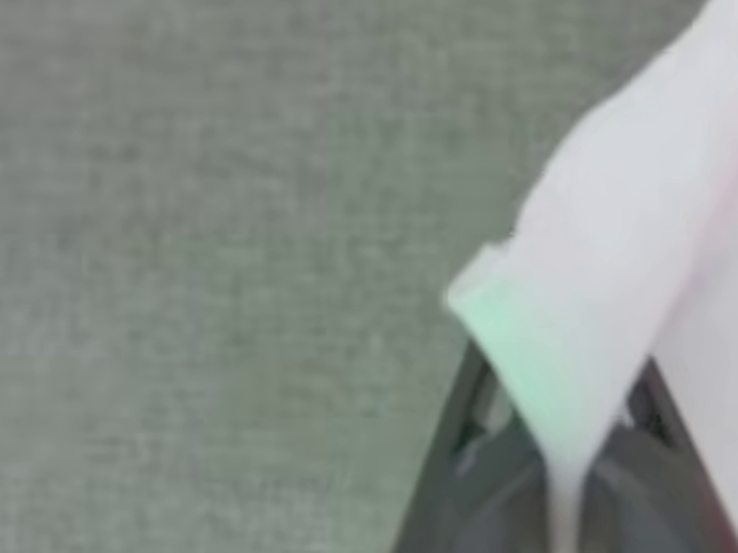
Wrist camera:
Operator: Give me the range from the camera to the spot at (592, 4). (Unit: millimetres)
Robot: 123 mm
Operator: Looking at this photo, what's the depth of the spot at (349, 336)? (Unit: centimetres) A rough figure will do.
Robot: 15 cm
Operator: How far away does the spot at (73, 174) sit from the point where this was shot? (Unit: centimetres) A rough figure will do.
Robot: 15 cm
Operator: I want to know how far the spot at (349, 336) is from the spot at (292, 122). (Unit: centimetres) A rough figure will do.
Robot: 3 cm
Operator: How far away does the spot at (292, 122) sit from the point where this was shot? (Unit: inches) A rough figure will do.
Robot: 6 in
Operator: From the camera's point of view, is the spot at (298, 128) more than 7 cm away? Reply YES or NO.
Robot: YES
